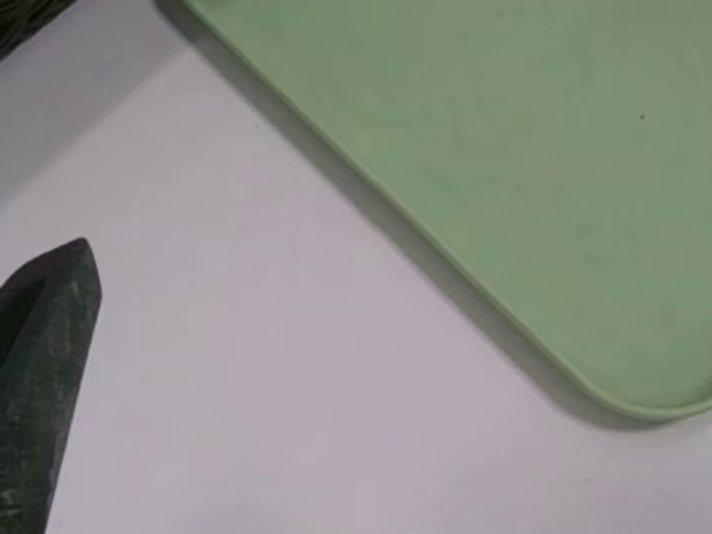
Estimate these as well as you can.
Operator: Camera distance of the spot at x=500, y=480?
Robot: The camera sees the spot at x=500, y=480 at a depth of 29.4 centimeters.
Operator: How far back from the lens is the spot at x=24, y=327?
Robot: From the look of it, the spot at x=24, y=327 is 10.2 centimeters from the camera.
Operator: does the spot at x=150, y=311 exceed 18 centimeters in distance from the camera
Yes or no?
Robot: yes
Operator: What depth does the camera see the spot at x=405, y=116 at?
Robot: In camera coordinates, the spot at x=405, y=116 has a depth of 33.8 centimeters.
